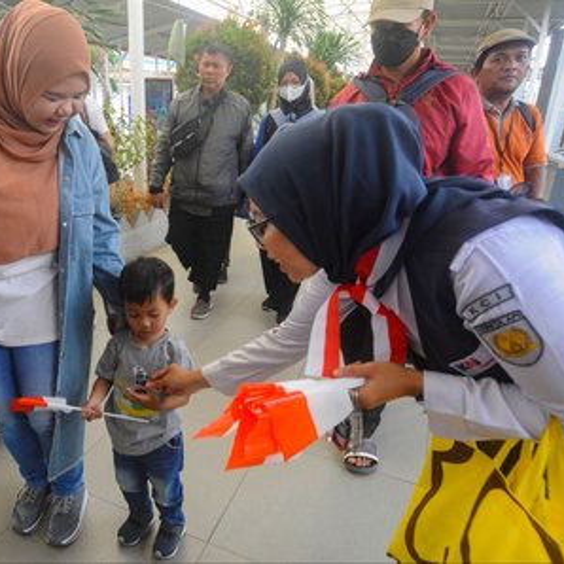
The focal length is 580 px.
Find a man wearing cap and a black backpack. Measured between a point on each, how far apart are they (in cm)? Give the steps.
Man wearing cap: pixel (511, 112), depth ≈ 274.4 cm
Black backpack: pixel (405, 93), depth ≈ 202.7 cm
Difference in the image plane ≈ 76.1 cm
Depth difference = 274.4 − 202.7 = 71.7 cm
Straight-line distance = √(difference in the image plane² + depth difference²) = √(76.1² + 71.7²) = 104.6 cm
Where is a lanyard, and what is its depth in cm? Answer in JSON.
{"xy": [496, 137], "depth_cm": 267.8}
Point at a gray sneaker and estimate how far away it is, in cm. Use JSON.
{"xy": [67, 519], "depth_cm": 199.6}
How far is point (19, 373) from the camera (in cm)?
182.7
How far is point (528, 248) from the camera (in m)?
1.011
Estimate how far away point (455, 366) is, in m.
1.183
